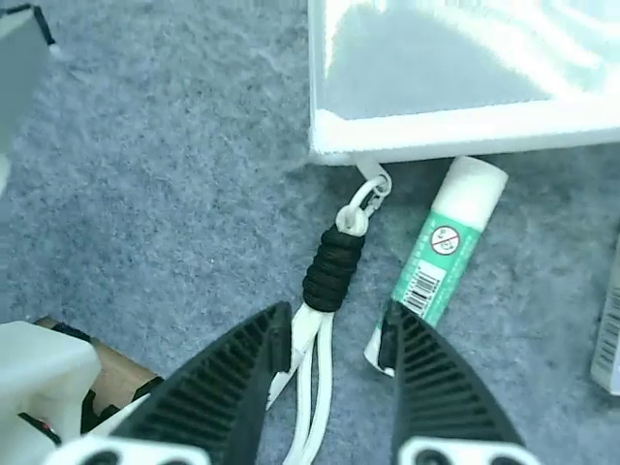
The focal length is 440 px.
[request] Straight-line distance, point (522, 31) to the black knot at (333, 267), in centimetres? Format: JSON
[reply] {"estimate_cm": 10.0}
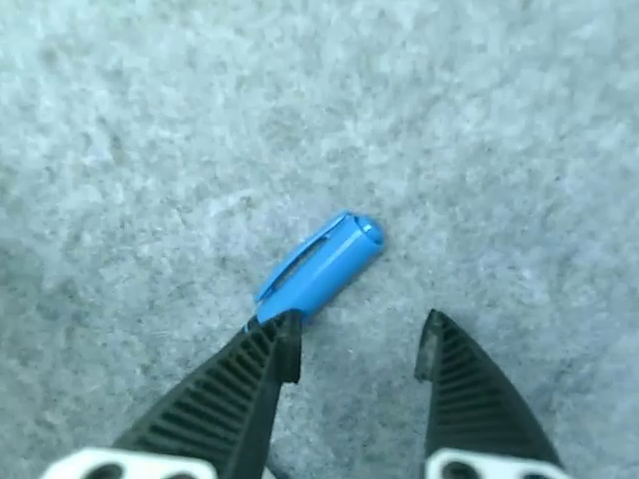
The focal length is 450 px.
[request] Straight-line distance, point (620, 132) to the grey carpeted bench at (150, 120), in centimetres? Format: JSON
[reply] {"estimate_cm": 11.4}
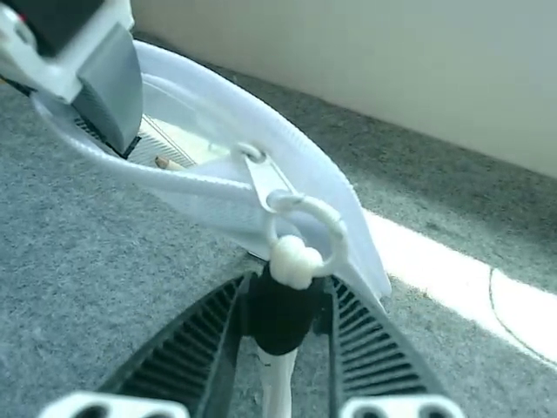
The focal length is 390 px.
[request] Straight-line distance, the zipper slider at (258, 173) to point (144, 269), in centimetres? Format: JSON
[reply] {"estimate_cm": 22.9}
